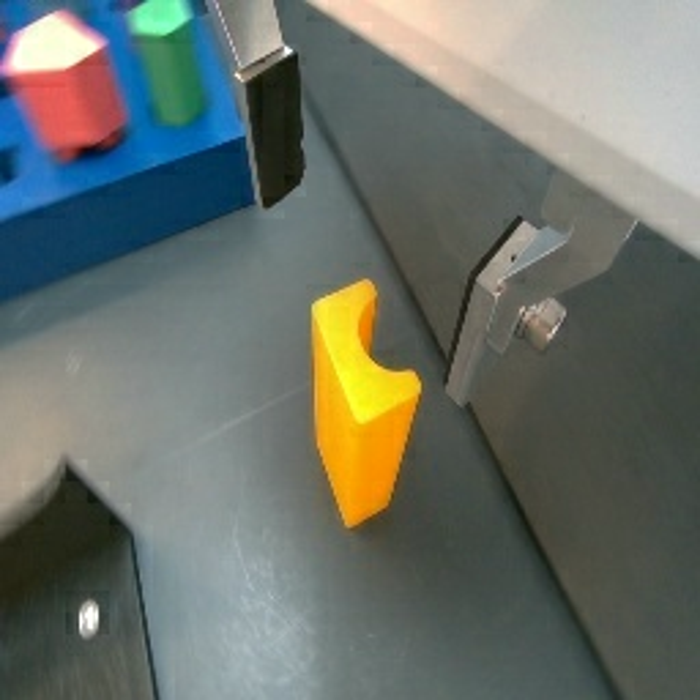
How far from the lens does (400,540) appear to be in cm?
24.1

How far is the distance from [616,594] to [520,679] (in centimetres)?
5.7

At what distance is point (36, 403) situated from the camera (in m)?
0.27

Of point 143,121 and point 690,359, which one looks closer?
point 690,359

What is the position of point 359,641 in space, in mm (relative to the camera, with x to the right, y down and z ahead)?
(9, 113, 219)

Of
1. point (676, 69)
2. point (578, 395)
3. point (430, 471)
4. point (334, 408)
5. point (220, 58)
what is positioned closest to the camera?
point (676, 69)

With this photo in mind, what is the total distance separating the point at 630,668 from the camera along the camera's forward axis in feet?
0.67

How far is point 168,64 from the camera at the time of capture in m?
0.29

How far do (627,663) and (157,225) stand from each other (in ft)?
1.17

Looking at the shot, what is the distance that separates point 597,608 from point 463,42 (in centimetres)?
22.5

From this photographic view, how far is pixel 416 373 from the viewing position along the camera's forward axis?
28.9 cm

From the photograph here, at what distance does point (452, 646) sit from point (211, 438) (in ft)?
0.53

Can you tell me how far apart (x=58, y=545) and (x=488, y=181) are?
287mm

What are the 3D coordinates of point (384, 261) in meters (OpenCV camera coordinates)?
(0.033, -0.052, 0.331)

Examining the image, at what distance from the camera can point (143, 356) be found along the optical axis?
28.8cm

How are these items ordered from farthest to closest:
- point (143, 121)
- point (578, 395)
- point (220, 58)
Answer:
point (220, 58) > point (143, 121) > point (578, 395)

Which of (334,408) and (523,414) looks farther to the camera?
(523,414)

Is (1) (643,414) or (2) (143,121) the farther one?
(2) (143,121)

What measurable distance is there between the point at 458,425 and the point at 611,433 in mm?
85

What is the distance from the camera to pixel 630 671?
0.666 ft

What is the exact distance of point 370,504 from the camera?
232 mm

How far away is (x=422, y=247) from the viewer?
30.6 cm

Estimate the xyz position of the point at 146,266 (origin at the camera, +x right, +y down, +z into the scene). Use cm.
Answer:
(-14.8, -4.7, 32.2)
